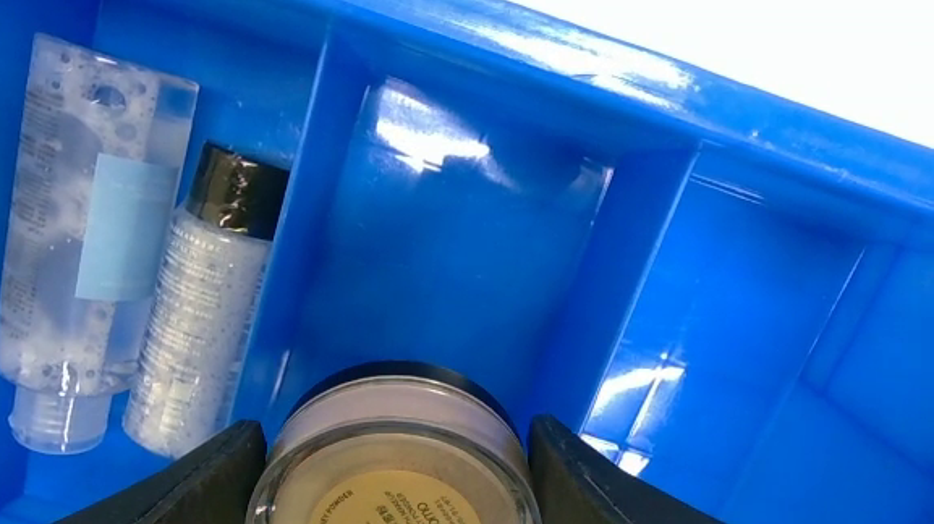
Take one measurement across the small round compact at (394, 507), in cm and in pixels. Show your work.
Physical size ≈ 4.3 cm
Opposite edges: (250, 507), (536, 507)
Size in pixels = 536 − 250 = 286 px
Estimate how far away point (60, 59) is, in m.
0.154
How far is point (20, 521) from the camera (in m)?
0.218
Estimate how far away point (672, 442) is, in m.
0.212
